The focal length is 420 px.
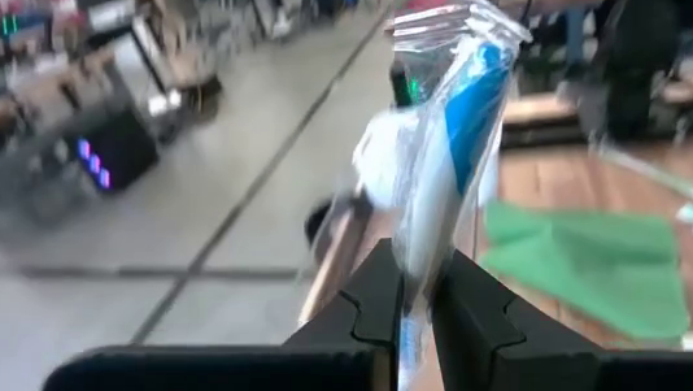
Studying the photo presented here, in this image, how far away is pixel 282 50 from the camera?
225.23 inches

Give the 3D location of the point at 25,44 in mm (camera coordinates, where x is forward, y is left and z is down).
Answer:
(3433, 2502, -1177)

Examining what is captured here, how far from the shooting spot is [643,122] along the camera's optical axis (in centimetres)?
55.5

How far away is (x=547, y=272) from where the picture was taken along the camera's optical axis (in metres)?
0.41

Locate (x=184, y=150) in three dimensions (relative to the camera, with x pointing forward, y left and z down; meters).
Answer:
(3.775, 1.407, -0.398)

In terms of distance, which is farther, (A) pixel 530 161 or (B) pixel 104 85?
(B) pixel 104 85

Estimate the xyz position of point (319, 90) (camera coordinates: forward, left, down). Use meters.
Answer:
(4.124, 0.254, -1.025)

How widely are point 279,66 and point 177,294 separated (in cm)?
368.0

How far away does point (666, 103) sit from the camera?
22.86 inches

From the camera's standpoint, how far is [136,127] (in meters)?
3.46

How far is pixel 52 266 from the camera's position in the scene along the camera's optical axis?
270.8 cm

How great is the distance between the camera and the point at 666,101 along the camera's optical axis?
1.905 ft

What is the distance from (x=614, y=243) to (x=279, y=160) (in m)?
2.78

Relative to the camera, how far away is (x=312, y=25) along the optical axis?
20.578 ft

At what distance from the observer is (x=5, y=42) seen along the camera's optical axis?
337.6 centimetres

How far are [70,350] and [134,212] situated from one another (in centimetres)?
120.4

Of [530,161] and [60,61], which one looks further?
[60,61]

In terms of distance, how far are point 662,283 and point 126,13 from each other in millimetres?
4400

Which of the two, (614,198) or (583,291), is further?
(614,198)

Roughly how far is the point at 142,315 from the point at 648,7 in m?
2.23

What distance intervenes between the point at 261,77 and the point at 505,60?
5.26 meters

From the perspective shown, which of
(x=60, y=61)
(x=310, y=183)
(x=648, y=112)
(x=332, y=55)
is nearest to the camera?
(x=648, y=112)

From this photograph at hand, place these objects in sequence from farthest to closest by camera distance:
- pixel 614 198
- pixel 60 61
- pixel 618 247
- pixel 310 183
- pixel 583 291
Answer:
pixel 60 61 → pixel 310 183 → pixel 614 198 → pixel 618 247 → pixel 583 291
